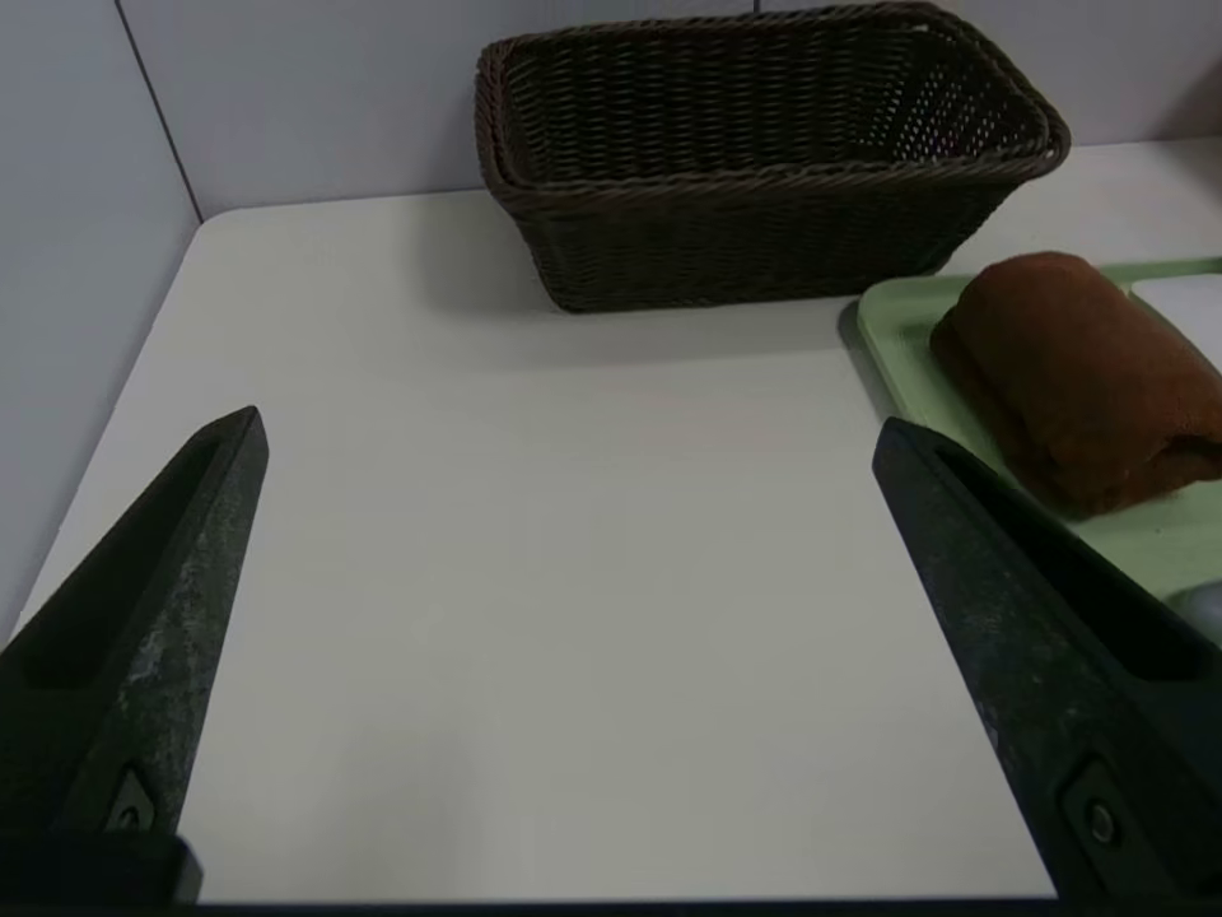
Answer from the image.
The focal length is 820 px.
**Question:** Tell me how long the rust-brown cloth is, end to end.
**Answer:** 0.128 m end to end.

